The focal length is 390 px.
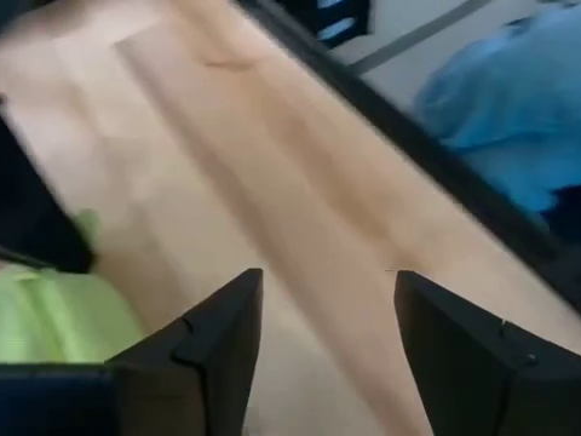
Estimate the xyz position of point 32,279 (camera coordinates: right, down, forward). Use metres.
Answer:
(-0.126, 0.030, 0.192)

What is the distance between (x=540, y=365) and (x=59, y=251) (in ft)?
0.604

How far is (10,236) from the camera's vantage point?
155 mm

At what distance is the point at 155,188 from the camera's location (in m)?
0.214

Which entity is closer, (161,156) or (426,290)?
(426,290)

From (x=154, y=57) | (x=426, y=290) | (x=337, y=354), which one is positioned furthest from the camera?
(x=154, y=57)

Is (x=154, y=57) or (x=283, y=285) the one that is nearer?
(x=283, y=285)

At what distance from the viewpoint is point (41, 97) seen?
26.4cm

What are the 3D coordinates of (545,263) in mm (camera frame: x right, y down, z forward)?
(113, 20, 169)

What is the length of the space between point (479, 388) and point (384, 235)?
12.1cm

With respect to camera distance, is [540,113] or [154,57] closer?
[540,113]

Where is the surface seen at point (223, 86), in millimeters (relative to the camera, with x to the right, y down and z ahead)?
(-42, -83, 250)

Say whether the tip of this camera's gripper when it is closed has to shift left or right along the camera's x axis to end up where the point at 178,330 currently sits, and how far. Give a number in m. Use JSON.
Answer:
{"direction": "left", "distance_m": 0.032}

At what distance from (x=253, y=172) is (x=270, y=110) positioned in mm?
46

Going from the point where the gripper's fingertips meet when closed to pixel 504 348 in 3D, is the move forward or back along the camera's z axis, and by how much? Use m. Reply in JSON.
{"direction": "back", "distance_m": 0.045}

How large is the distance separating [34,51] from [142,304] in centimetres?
23.1

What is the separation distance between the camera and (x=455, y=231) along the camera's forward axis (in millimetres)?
181

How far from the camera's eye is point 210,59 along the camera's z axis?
26.5cm

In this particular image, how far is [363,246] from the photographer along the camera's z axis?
18.3 centimetres

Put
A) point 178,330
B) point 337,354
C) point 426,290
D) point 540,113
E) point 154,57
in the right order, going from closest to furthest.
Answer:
point 178,330 → point 426,290 → point 337,354 → point 540,113 → point 154,57

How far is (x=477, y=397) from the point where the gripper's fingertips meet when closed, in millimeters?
48

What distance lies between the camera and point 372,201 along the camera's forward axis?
0.640 ft

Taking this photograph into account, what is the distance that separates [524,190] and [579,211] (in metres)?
0.025

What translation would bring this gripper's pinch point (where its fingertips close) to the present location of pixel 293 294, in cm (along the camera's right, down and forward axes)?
(-1.1, 1.4, 6.6)

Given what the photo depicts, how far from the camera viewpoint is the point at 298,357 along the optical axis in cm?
16.1

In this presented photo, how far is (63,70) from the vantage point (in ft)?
0.906

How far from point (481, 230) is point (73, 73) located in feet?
0.912
